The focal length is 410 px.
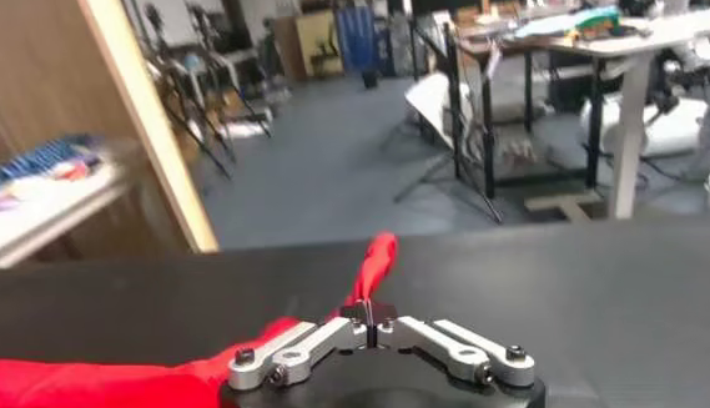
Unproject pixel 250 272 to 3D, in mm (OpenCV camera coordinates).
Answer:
(-108, 71, 420)

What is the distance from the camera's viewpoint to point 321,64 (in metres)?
6.82

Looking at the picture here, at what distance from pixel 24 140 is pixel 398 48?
5181 mm

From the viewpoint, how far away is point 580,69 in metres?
3.27

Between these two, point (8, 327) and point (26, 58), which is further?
point (26, 58)

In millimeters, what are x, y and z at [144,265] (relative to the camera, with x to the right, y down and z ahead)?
(-249, 72, 477)

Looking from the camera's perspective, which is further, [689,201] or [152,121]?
[689,201]

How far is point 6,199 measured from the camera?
0.79 metres

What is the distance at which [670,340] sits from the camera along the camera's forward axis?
0.26 m

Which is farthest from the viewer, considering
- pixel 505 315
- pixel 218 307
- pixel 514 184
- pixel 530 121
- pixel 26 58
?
pixel 530 121

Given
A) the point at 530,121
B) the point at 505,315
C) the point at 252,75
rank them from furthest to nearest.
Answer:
the point at 252,75, the point at 530,121, the point at 505,315

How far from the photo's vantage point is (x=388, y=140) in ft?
11.12

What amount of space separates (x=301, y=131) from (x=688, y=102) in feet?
9.96

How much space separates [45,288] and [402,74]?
587.2 centimetres

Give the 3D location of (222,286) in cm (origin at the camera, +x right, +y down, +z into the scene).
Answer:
(-13.3, 8.2, 40.6)

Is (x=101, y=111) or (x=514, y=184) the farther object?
(x=514, y=184)

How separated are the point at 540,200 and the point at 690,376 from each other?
74.48 inches

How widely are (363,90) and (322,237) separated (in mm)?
3718

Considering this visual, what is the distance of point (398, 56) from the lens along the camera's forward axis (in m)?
5.82

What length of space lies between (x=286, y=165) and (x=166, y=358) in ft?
9.87

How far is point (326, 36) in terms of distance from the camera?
6645 millimetres

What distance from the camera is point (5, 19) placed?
3.737ft

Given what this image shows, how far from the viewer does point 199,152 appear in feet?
12.72
